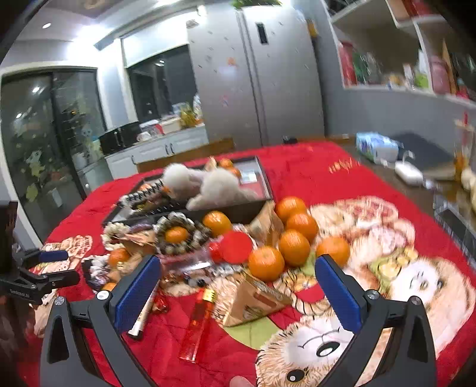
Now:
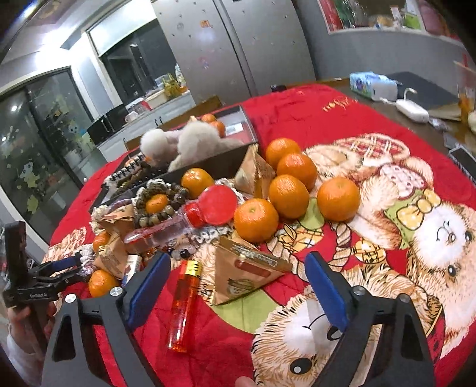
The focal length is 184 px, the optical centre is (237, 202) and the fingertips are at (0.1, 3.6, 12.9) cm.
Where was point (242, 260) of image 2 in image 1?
[258, 292]
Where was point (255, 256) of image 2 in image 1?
[267, 290]
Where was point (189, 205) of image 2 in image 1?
[213, 244]
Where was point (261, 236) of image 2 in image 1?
[270, 276]
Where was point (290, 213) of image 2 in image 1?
[294, 261]
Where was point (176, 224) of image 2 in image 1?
[195, 256]
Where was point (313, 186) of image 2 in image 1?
[313, 241]
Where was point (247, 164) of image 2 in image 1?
[264, 217]
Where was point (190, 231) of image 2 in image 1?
[209, 265]
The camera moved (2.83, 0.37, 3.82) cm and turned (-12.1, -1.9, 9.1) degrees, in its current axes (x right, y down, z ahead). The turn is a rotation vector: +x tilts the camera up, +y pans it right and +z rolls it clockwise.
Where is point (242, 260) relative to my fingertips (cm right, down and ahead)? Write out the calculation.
Same point in image 1: (258, 292)
Lens distortion: too large to triangulate
Depth ≈ 11.0 cm
Right of the camera = (x - centre x) · depth / focal length = (242 - 237) · 11.0 / 184 = 0.3 cm
Down from the camera = (y - centre y) · depth / focal length = (260 - 202) · 11.0 / 184 = 3.5 cm
From the fingertips = (right, down, depth) - fingertips = (0.3, 3.5, 11.0) - (0.1, 3.6, 12.9) = (0.2, -0.1, -1.9) cm
If I closed now, would that point be between the fingertips? yes
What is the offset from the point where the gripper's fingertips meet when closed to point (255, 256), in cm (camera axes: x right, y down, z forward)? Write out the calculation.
Same point in image 1: (267, 290)
Lens distortion: too large to triangulate
Depth ≈ 11.5 cm
Right of the camera = (x - centre x) · depth / focal length = (255 - 237) · 11.5 / 184 = 1.1 cm
Down from the camera = (y - centre y) · depth / focal length = (256 - 202) · 11.5 / 184 = 3.4 cm
From the fingertips = (right, down, depth) - fingertips = (1.1, 3.4, 11.5) - (0.1, 3.6, 12.9) = (1.0, -0.2, -1.4) cm
If I closed now, would that point be between the fingertips? yes
